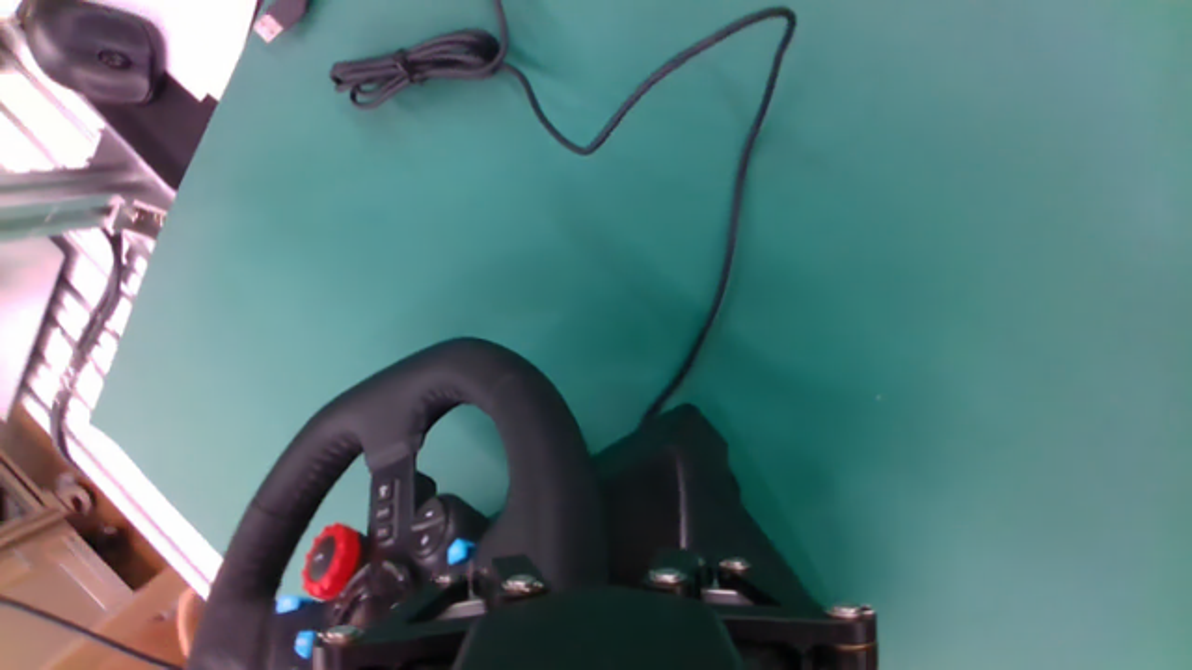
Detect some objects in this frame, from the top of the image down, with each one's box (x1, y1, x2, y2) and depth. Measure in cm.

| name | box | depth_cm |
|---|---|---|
| black cable | [332, 0, 797, 421] | 43.0 |
| black computer mouse | [19, 0, 164, 104] | 52.3 |
| black cable | [48, 231, 125, 467] | 62.8 |
| black racing steering wheel | [188, 339, 607, 670] | 30.3 |

